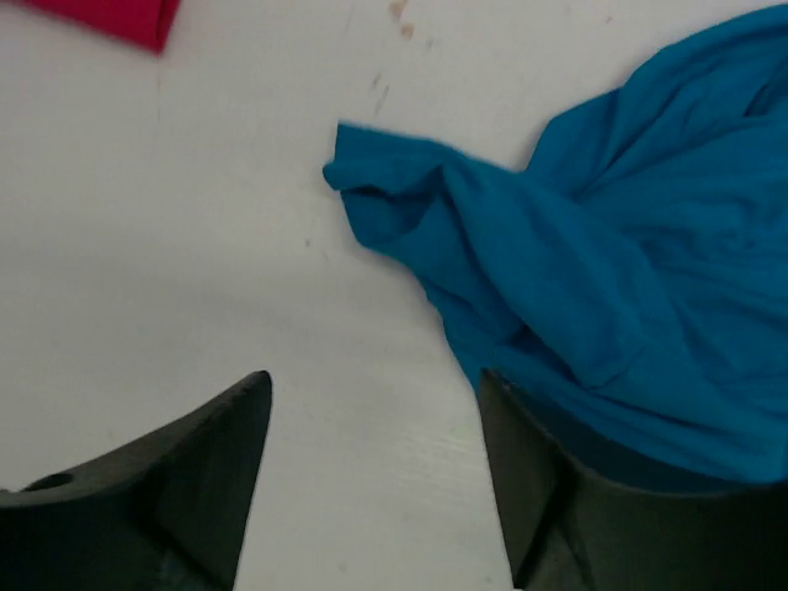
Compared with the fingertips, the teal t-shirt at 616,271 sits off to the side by 11.0 centimeters right.
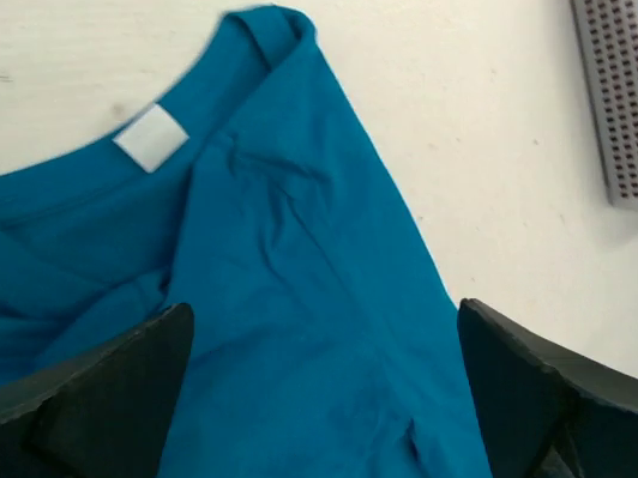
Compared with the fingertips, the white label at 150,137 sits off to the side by 8.8 centimeters left.
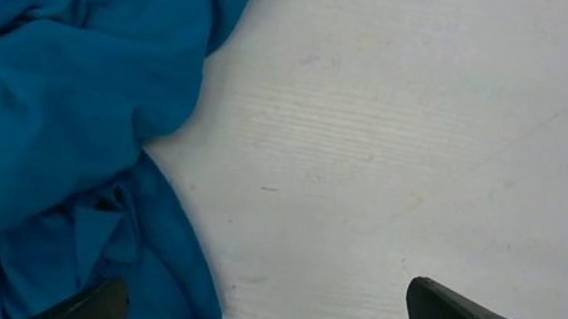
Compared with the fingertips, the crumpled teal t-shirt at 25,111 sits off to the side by 11.5 centimeters left.
